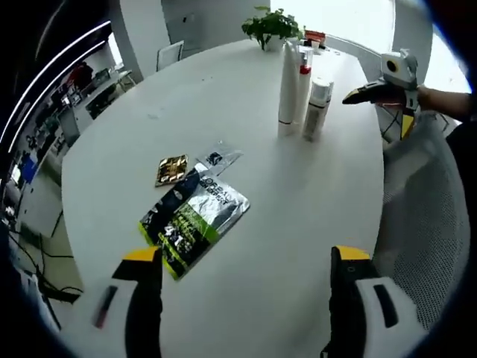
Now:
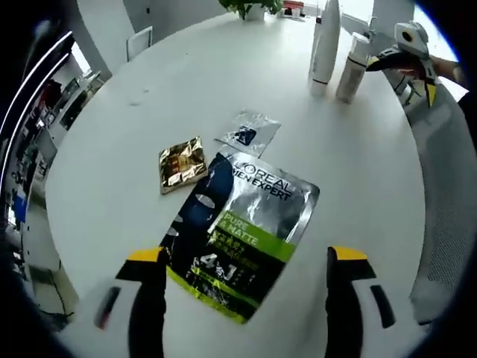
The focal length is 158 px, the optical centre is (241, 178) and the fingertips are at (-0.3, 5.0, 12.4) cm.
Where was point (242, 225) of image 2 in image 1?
[193, 213]
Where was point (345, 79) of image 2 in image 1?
[307, 119]
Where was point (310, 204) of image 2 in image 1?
[240, 210]
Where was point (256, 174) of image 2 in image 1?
[211, 184]
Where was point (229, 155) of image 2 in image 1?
[200, 170]
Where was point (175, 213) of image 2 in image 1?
[159, 199]
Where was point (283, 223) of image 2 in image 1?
[218, 218]
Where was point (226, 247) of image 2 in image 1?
[180, 224]
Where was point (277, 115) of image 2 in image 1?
[245, 147]
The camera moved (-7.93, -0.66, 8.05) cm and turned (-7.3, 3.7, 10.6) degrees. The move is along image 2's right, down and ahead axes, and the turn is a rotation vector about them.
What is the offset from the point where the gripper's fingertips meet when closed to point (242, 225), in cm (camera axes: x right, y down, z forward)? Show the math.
In image 1: (193, 213)
Lens distortion: small
Corrected for the turn = (193, 213) rotated by (7.3, -3.7, -10.6) degrees = (188, 202)
Shift in x = 188 − 242 = -54 px
Pixels from centre = 188 − 241 = -53 px
Depth = (focal length × move right − pixels from centre × move ahead) / shift = (158 × (-7.93) − (-53) × 8.05) / (-54) = (-1252.94 − (-426.65)) / (-54) = -826.29 / (-54) = 15.3 cm
Right of the camera ≈ 0.1 cm
Down from the camera ≈ 4.7 cm
From the fingertips = (right, down, depth) − fingertips = (0.1, 4.7, 15.3) − (-0.3, 5.0, 12.4) = (0.4, -0.3, 2.9) cm
Between the fingers? no
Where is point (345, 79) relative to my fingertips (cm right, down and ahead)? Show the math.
In image 1: (307, 119)
Lens distortion: too large to triangulate
Estimated depth ≈ 16.2 cm
Right of the camera ≈ 15.6 cm
Down from the camera ≈ -14.8 cm
From the fingertips = (right, down, depth) − fingertips = (15.6, -14.8, 16.2) − (-0.3, 5.0, 12.4) = (15.9, -19.8, 3.8) cm
Between the fingers? no
